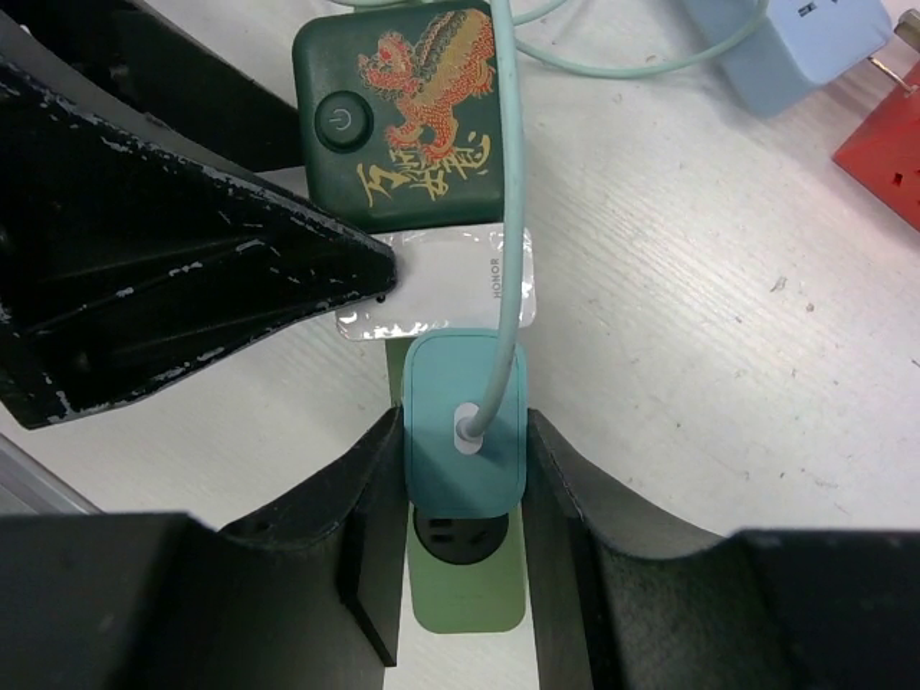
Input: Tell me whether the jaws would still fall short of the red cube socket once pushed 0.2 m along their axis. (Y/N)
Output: N.
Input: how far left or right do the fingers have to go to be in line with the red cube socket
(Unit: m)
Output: right: 0.137
